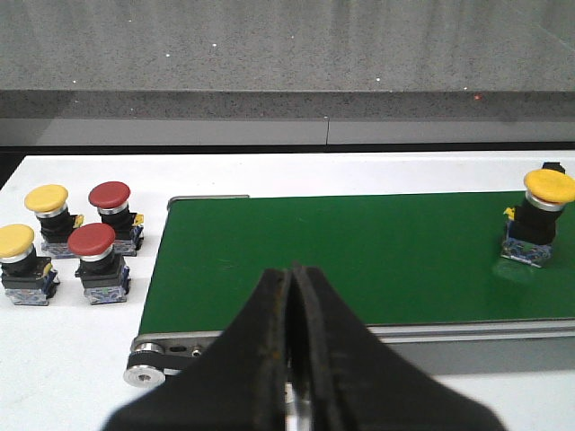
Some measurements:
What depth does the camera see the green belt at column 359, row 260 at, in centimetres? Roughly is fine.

about 37cm

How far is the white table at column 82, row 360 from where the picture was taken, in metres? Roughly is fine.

about 0.37m

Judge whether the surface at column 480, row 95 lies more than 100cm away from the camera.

no

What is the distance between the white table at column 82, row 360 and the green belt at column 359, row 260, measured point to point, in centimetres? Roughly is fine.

about 25cm

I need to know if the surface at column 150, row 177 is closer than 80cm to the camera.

yes

